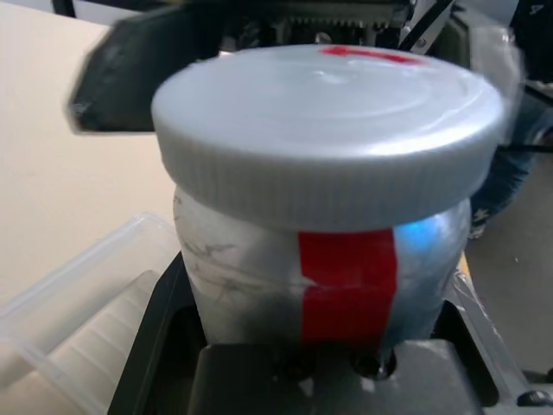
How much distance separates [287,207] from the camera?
51mm

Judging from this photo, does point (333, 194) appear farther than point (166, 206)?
No

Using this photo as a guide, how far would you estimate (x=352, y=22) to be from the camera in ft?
0.408

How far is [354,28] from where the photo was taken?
0.124 m

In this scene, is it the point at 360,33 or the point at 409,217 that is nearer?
the point at 409,217

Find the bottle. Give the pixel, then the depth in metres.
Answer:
(324,251), 0.056 metres

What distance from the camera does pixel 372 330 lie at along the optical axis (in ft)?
0.204

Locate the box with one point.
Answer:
(82, 303)

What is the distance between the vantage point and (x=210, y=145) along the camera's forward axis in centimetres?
5.1

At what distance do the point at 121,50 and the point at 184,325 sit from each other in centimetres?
7.7

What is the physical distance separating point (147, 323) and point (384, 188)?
64 mm

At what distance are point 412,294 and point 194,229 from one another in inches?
1.64

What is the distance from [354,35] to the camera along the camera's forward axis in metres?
0.126

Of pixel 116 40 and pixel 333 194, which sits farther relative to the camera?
pixel 116 40

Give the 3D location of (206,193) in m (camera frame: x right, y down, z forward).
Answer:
(-0.012, -0.003, 0.056)

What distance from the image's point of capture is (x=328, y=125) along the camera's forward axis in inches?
2.11

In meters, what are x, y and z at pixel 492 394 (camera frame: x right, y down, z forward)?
(0.041, 0.036, 0.066)

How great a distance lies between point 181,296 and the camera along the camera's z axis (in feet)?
0.281

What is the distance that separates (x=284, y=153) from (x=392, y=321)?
0.038 m
